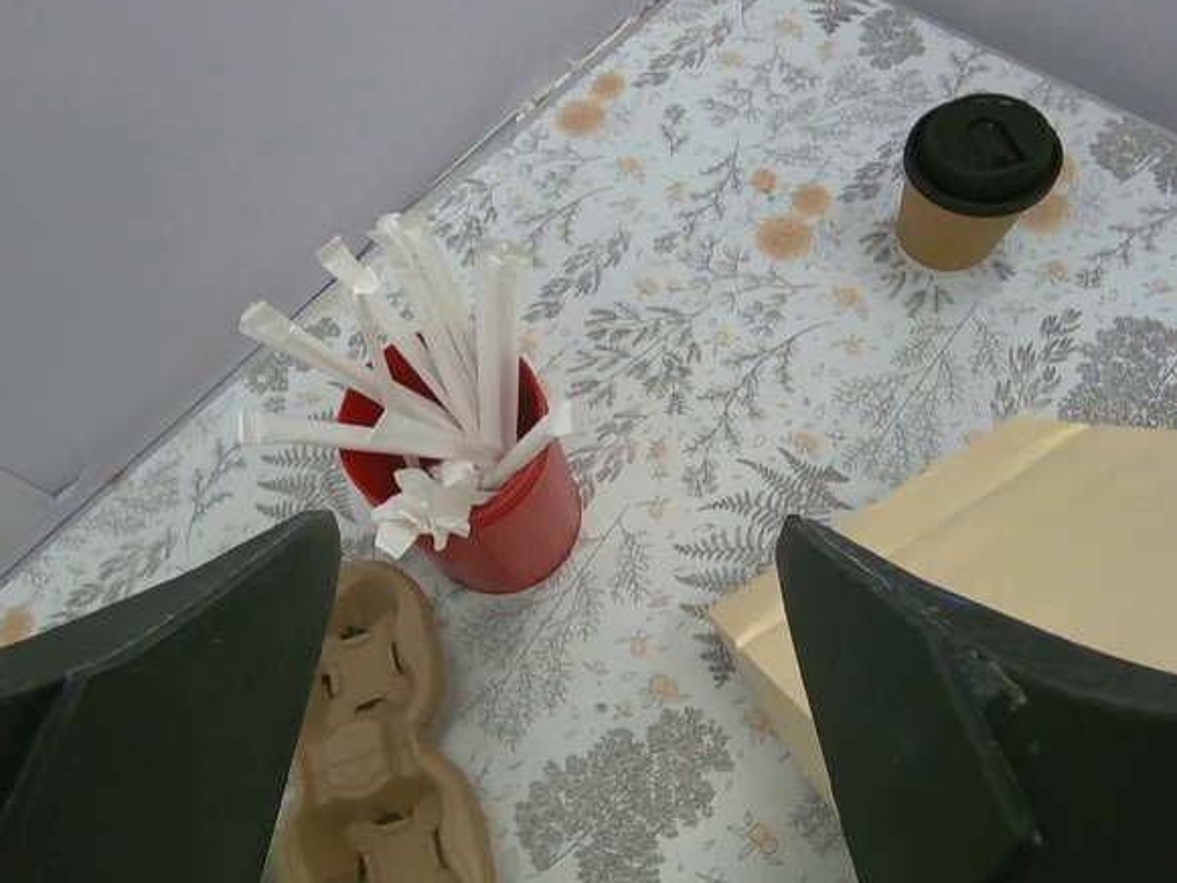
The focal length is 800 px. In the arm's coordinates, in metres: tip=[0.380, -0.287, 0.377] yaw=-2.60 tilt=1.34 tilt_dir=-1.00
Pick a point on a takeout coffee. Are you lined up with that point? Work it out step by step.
Takeout coffee: pixel (983, 152)
Going straight down, the gripper lands at: (630, 734)
Gap right in the picture ≈ 0.224 m
Gap up in the picture ≈ 0.314 m
Picture right, in the arm's axes = (cos(yaw), sin(yaw)) = (cos(-2.60), sin(-2.60)) = (-0.857, -0.516)
Picture up, in the arm's axes = (-sin(yaw), cos(yaw)) = (0.516, -0.857)
Move = gap right · picture right + gap up · picture up = 0.224 · (-0.857, -0.516) + 0.314 · (0.516, -0.857) = (-0.030, -0.385) m
Target = tip + move = (0.380, -0.287) + (-0.030, -0.385) = (0.350, -0.672) m
Length of the move = √((-0.030)² + (-0.385)²) = 0.386 m
Lined up (within 0.02 m)? 0.386 ≥ 0.02, so no
